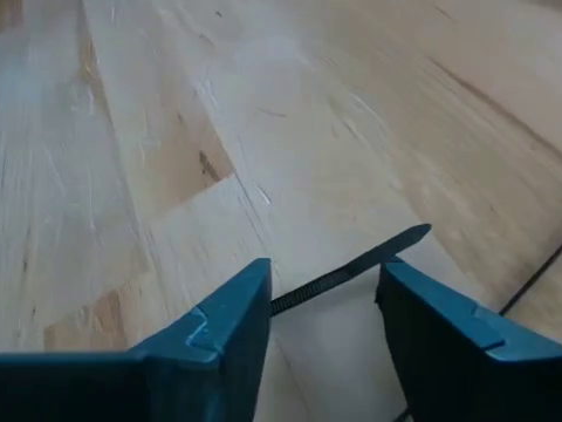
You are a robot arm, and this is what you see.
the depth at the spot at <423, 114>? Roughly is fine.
12 cm.

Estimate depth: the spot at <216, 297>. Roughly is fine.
8 cm.

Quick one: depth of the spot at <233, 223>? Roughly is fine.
13 cm.

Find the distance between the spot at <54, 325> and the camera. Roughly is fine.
13 cm.

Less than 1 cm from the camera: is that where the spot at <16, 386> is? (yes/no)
No.

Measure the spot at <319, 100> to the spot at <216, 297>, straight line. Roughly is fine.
9 cm.

